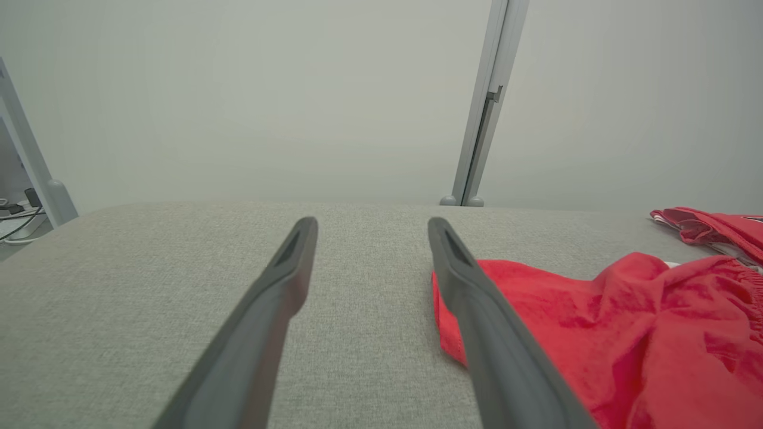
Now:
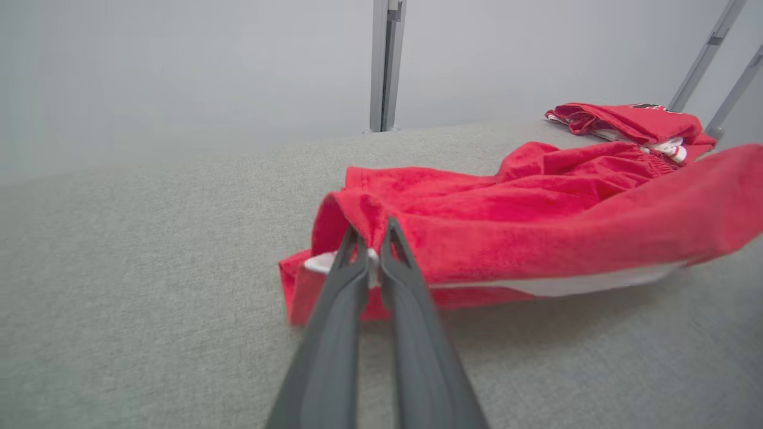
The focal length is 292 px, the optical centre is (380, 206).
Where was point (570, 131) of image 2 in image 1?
[681, 239]
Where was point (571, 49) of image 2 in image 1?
[681, 142]
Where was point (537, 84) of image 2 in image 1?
[639, 174]
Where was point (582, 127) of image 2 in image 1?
[695, 237]
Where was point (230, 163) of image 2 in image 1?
[332, 219]
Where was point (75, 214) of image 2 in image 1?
[206, 244]
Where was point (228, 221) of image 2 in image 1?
[327, 279]
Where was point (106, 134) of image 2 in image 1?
[230, 169]
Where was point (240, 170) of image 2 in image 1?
[340, 228]
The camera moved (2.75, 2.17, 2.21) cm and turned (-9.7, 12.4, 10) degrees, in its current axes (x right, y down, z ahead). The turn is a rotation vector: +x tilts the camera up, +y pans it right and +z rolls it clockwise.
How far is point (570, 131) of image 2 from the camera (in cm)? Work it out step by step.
Match in image 1: (681, 239)
Lens distortion: too large to triangulate
Depth by eye ≈ 42.6 cm
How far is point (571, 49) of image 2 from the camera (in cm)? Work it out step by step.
Match in image 1: (681, 142)
Lens distortion: too large to triangulate
Depth by eye ≈ 74.7 cm
